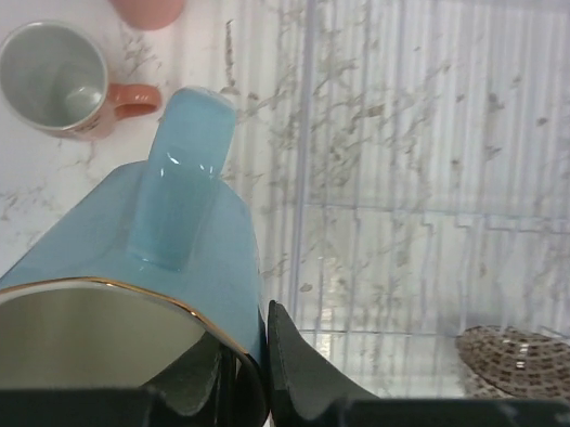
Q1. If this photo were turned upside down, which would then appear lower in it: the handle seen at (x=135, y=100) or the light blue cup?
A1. the handle

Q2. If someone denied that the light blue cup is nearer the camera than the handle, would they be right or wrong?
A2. wrong

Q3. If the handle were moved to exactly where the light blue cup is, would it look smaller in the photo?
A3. no

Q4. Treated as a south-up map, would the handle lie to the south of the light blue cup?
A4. yes

